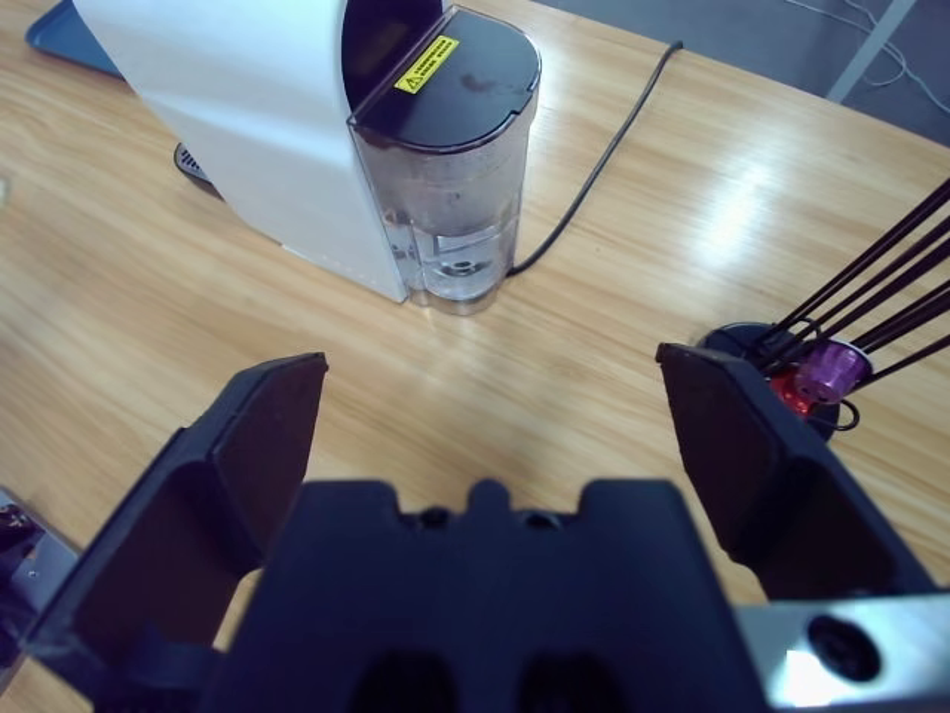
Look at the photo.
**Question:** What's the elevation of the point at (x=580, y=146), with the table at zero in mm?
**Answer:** 0 millimetres.

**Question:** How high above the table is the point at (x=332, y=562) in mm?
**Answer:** 263 millimetres.

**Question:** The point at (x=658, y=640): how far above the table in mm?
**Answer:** 268 millimetres.

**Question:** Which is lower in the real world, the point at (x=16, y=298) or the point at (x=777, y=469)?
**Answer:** The point at (x=16, y=298).

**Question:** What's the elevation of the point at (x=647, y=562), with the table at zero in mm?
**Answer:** 263 millimetres.

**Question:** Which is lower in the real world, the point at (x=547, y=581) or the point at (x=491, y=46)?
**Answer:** The point at (x=491, y=46).

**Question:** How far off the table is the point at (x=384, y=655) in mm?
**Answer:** 268 millimetres.

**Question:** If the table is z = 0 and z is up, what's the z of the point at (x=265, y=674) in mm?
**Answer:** 270 millimetres.

